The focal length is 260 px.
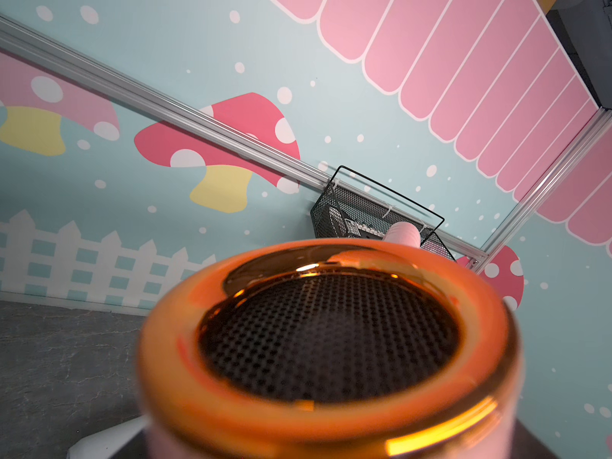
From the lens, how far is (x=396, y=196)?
25.66 inches

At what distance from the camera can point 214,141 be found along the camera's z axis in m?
0.452

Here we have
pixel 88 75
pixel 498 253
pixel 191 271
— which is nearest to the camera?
pixel 88 75

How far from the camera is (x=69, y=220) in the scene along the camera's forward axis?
501 mm

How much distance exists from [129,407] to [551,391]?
0.953 meters

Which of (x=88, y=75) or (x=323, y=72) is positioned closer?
(x=88, y=75)

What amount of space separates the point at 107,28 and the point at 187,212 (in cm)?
28.3

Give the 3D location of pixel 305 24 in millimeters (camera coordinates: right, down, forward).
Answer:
(0, -325, 428)

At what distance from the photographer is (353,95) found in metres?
0.503

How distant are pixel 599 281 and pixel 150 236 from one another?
3.509ft

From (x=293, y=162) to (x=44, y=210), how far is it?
0.427 metres

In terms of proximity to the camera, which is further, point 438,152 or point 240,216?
point 438,152

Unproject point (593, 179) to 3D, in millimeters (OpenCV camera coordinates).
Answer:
(817, -132, 642)

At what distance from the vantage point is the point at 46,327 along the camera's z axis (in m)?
0.503

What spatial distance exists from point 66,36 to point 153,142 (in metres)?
0.152

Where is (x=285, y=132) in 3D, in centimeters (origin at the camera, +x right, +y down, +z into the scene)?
(-3.7, -18.1, 51.0)

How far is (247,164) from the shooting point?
523 mm

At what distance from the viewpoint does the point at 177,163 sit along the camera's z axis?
0.494 meters

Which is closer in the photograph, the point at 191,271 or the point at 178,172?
the point at 178,172

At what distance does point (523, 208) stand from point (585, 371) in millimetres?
439

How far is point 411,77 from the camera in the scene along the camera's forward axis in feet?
1.677

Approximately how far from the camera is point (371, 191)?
2.059ft

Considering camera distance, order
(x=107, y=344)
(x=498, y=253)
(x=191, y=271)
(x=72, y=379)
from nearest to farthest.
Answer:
(x=72, y=379)
(x=107, y=344)
(x=191, y=271)
(x=498, y=253)
